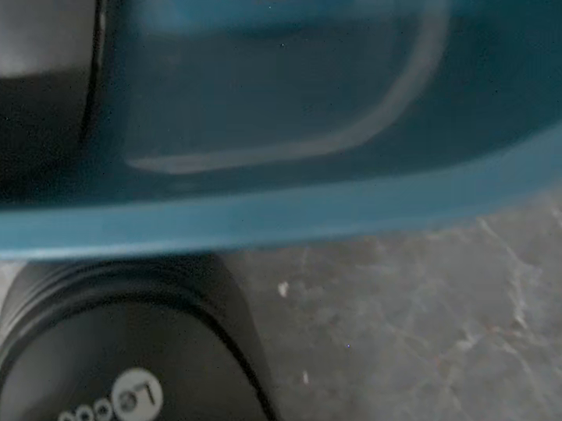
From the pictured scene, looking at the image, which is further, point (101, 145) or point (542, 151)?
point (101, 145)

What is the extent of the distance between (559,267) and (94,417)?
10.6 centimetres

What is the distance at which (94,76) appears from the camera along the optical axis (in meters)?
0.106

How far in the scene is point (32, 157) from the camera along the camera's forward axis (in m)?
0.105

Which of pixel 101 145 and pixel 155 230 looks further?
pixel 101 145

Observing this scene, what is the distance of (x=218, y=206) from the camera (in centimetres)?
6.2

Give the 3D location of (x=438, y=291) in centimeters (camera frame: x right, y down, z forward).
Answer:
(3.4, 1.7, 13.1)

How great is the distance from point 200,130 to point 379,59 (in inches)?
1.72

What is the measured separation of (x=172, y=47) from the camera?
123mm

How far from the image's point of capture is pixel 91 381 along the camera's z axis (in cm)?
8.8

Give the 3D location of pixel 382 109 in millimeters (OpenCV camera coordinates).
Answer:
(21, -22, 126)

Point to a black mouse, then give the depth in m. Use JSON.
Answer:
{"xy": [140, 418], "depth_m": 0.089}

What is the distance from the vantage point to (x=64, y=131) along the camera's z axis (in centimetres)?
10.5

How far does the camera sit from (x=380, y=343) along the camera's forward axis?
0.425 feet

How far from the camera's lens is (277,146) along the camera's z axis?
0.407 feet

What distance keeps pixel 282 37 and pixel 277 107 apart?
16 mm
